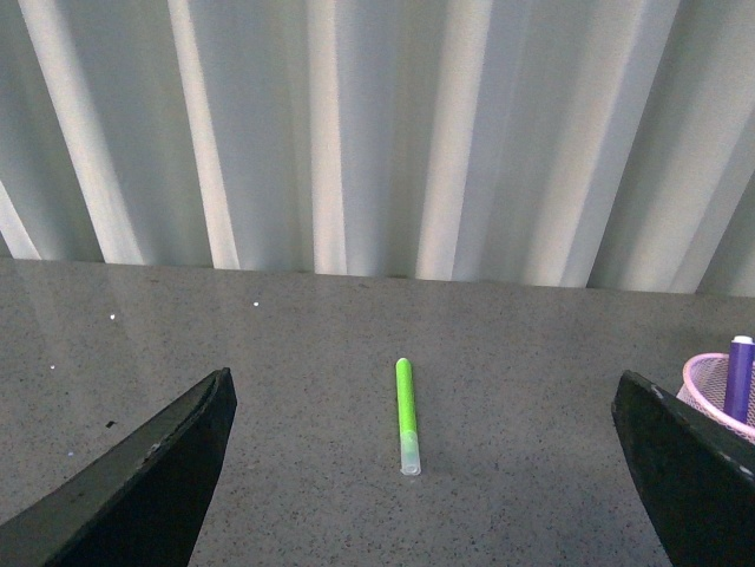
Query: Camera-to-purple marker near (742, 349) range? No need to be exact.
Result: I'd estimate 37 cm.
